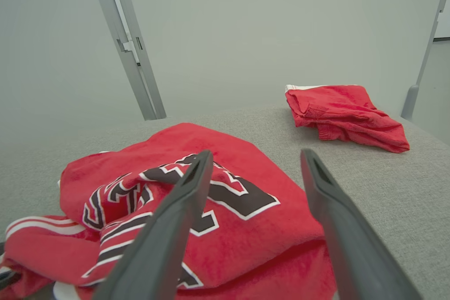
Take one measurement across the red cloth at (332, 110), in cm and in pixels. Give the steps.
Physical size ≈ 16.1 cm
Opposite edges: (288, 103), (398, 122)
Apparent size = √((398 - 288)² + (122 - 103)²) = 112 px
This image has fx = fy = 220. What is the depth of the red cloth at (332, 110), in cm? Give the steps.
Depth = focal length × physical size / apparent size = 220 × 16.1 / 112 = 31.6 cm
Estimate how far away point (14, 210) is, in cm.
25.1
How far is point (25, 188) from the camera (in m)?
0.284
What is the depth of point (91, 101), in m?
0.699
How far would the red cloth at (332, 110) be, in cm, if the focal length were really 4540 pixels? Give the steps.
Depth = focal length × physical size / apparent size = 4540 × 16.1 / 112 = 652.6 cm
